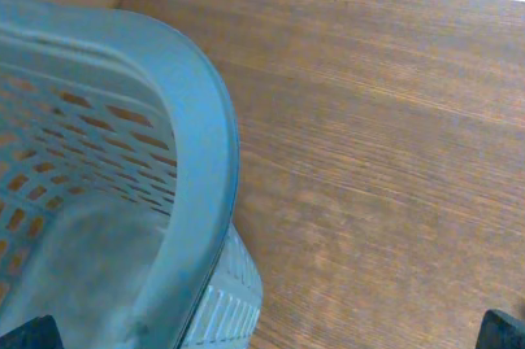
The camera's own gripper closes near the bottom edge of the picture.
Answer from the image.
How far ahead of the fingertips is the grey perforated plastic basket at (35,103), measured along the gripper's pointing direction in cm? Answer: Something like 17 centimetres.
Estimate the left/right move needed to align the gripper with the grey perforated plastic basket at (35,103). Report lengths in cm. Answer: For the grey perforated plastic basket at (35,103): 14 centimetres left.
According to the camera on the gripper, do we move up or down to point at the grey perforated plastic basket at (35,103)? Answer: The answer is up.
